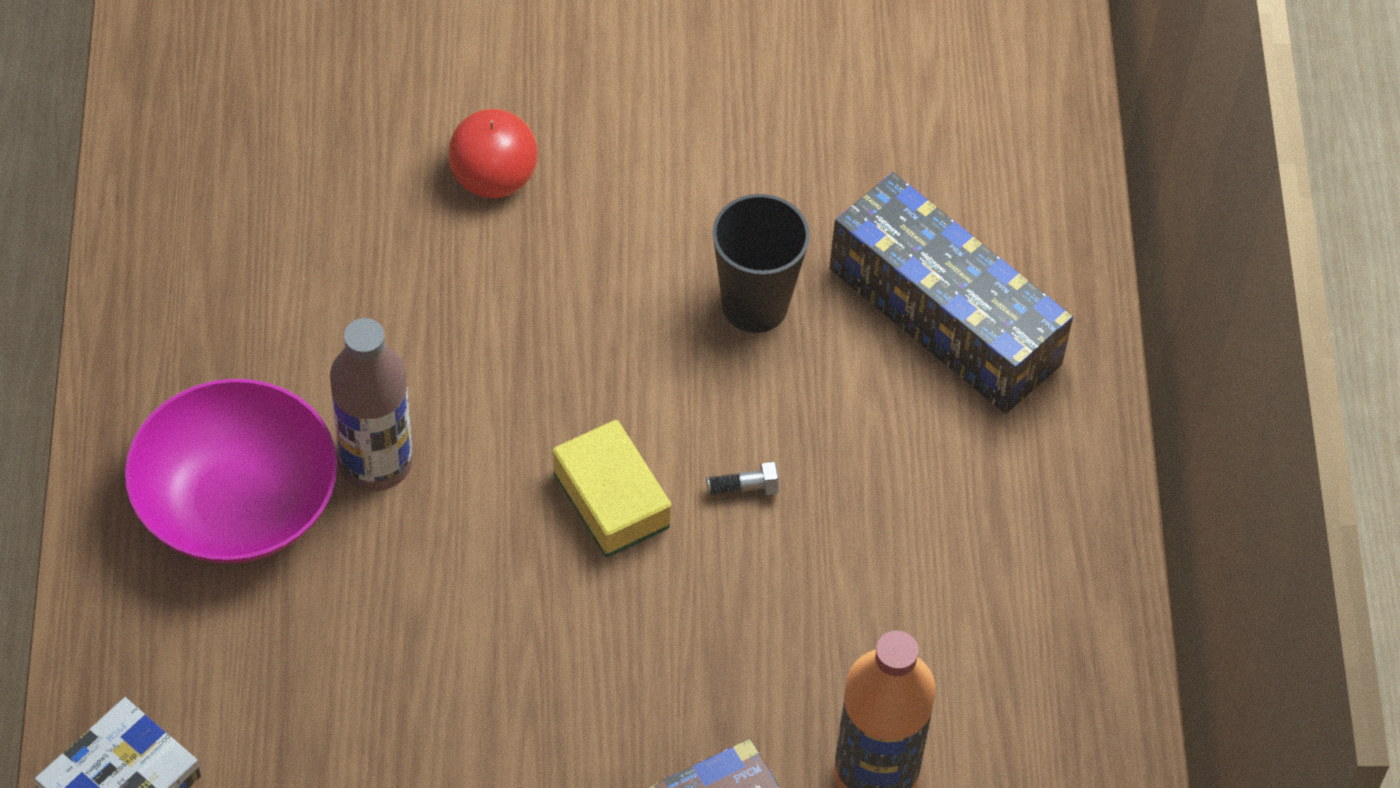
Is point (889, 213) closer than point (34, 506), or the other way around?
point (889, 213)

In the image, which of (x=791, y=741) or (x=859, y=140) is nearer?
(x=791, y=741)

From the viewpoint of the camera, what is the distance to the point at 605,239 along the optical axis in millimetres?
2846

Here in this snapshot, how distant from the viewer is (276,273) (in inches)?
110.90

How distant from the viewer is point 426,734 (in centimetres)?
259.8

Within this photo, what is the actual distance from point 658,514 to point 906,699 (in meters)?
0.310

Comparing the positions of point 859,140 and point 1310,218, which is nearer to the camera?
point 1310,218

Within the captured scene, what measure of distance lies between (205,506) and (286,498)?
6.4 cm

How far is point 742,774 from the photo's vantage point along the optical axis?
2.505 m

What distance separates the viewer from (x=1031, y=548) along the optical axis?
270.1 centimetres

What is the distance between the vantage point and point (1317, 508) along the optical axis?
7.373ft

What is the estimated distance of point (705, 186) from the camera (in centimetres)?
287.8

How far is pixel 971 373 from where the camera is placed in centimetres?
276.6

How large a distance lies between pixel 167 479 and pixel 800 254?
531 millimetres

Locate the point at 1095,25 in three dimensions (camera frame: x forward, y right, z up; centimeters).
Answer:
(298.3, 34.5, 32.2)

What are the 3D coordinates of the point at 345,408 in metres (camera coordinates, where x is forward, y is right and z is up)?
(2.614, -0.271, -0.011)

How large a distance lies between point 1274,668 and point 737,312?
1.964 ft
